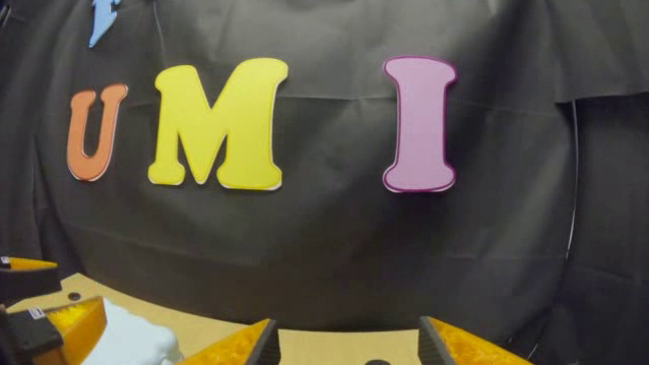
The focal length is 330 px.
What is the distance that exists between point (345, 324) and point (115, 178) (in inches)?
30.92

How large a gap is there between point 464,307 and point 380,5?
0.881 metres

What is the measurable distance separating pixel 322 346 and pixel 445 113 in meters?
0.664

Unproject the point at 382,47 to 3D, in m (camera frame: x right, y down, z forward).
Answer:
(0.128, -0.355, 0.706)

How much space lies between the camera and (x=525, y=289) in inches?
29.54

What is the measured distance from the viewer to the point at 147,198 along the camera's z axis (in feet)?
2.627

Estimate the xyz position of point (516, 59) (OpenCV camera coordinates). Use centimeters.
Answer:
(48.9, -37.4, 71.3)

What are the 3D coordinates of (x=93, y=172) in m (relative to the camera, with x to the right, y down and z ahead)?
(-0.700, -0.049, 0.837)

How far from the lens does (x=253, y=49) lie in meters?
0.736

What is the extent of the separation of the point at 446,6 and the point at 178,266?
3.349 feet

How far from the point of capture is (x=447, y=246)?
737 mm

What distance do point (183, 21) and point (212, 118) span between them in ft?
1.132

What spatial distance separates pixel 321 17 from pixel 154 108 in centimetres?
49.9

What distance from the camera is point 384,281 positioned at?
0.749 m

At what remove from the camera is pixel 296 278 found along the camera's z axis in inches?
30.16

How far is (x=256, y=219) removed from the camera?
0.761 m

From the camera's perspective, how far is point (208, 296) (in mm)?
805

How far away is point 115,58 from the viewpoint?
2.641 ft
